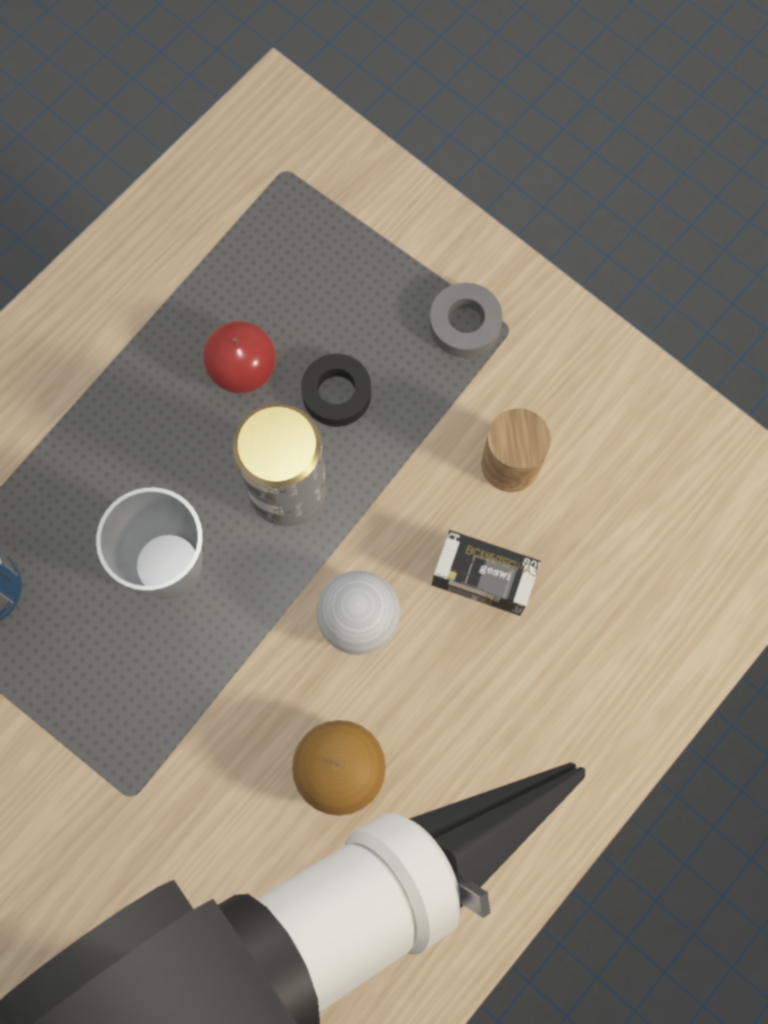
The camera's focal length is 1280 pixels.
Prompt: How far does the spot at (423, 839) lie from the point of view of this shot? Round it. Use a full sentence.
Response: The spot at (423, 839) has a depth from the camera of 65 cm.

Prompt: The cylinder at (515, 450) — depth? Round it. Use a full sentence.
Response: The camera is separated from the cylinder at (515, 450) by 101 cm.

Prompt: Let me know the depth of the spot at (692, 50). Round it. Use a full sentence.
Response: From the viewpoint of this photo, the spot at (692, 50) is 189 cm away.

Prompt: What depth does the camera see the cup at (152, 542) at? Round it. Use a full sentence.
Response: The camera sees the cup at (152, 542) at a depth of 106 cm.

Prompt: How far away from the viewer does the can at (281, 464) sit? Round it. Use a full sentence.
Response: The camera is separated from the can at (281, 464) by 95 cm.

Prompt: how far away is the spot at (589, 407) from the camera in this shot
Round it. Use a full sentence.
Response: Seen from the camera, the spot at (589, 407) lies at a depth of 110 cm.

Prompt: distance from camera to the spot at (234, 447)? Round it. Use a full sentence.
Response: By my estimate, the spot at (234, 447) is 96 cm from the camera.

